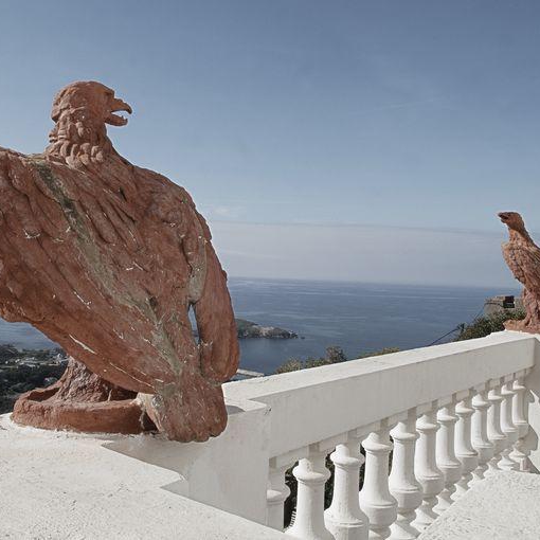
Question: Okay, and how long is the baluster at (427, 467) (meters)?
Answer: about 0.491 m

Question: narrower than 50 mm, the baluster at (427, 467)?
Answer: no

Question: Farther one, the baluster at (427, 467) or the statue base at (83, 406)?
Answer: the baluster

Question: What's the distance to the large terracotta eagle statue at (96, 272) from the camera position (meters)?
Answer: about 1.397 m

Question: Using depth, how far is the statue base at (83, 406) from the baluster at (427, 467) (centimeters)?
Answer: about 159.4 cm

